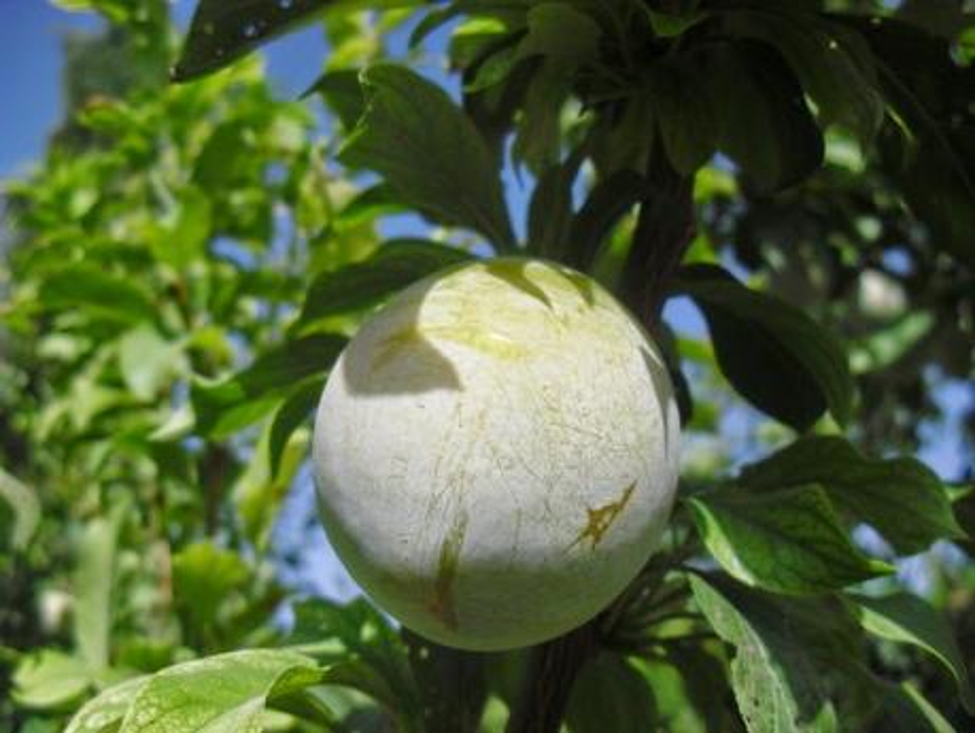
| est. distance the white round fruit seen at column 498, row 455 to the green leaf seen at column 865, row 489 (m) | 0.07 |
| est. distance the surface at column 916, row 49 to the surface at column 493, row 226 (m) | 0.06 |
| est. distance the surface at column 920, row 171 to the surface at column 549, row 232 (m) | 0.05 |
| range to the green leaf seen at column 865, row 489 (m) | 0.24 |
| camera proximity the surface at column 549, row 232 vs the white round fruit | white round fruit |
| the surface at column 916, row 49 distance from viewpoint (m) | 0.25 |
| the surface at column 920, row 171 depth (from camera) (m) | 0.26 |
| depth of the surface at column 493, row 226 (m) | 0.26 |
